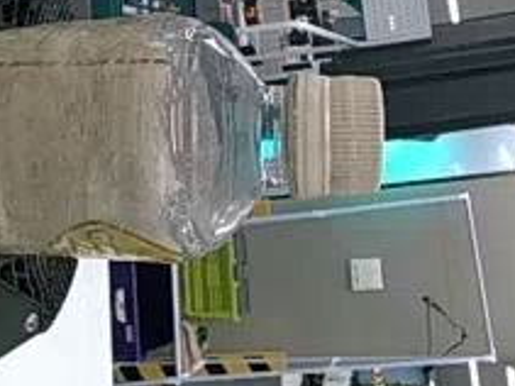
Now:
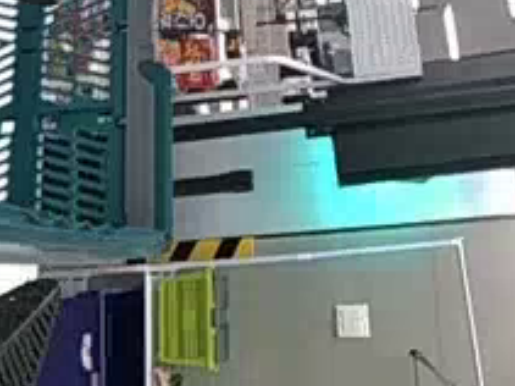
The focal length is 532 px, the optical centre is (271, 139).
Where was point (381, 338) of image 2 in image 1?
[394, 290]
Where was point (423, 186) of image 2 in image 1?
[432, 145]
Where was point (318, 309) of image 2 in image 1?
[333, 264]
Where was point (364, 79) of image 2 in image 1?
[377, 42]
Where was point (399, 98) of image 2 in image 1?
[411, 59]
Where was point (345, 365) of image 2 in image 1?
[360, 315]
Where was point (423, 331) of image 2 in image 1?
[434, 281]
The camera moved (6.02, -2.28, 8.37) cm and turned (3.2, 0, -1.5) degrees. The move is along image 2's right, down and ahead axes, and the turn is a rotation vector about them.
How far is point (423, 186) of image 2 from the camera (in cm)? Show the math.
In image 1: (432, 145)
Lens distortion: small
Corrected for the turn = (432, 145) rotated by (-3.2, 0, 1.5) degrees = (432, 179)
Shift in x = 432 - 423 = 9 px, too small to triangulate
Depth by eye ≈ 214.4 cm
